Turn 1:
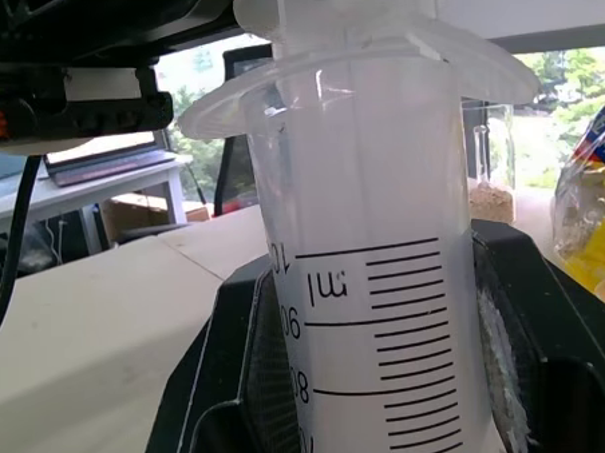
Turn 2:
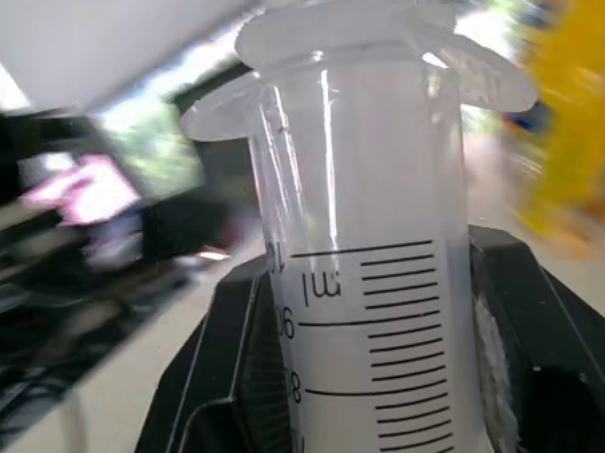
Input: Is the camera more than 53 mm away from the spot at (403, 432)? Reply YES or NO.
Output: YES.
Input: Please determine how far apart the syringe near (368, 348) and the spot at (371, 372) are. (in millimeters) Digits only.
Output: 4
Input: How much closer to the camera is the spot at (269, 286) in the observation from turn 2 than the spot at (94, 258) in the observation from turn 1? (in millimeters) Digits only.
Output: 494
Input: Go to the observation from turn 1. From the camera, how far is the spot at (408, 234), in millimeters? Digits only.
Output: 77
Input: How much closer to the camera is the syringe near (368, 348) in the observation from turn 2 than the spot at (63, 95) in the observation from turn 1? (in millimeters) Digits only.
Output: 33
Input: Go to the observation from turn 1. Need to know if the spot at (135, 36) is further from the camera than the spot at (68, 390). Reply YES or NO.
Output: NO.
